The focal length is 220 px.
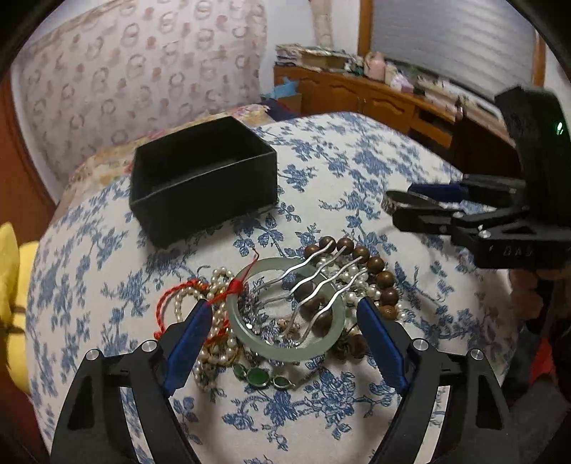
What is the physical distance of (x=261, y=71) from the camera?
1.677m

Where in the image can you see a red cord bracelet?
[186,296]

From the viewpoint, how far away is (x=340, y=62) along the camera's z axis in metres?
1.270

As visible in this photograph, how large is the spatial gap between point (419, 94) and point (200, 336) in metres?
1.757

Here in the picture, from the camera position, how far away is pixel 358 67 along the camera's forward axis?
1.303 metres

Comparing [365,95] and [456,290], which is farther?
[365,95]

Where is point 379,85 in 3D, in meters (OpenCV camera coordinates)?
(0.628, -1.050, 1.083)

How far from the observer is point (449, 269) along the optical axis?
0.539ft

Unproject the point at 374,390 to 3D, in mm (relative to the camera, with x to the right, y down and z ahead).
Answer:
(57, 94, 109)

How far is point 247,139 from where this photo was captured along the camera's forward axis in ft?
0.713

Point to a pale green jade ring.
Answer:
(286, 343)

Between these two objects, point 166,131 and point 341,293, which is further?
point 166,131

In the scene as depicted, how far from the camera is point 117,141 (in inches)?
53.30

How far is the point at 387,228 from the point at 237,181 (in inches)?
5.66

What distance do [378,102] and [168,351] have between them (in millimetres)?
1534

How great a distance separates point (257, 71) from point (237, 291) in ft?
7.429

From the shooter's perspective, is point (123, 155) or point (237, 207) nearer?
point (237, 207)

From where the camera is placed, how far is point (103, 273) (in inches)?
6.24

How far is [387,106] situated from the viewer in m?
1.068

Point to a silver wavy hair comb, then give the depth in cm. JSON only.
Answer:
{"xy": [321, 286], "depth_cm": 13.8}

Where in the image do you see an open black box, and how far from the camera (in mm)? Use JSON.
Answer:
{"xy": [203, 178], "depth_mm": 154}
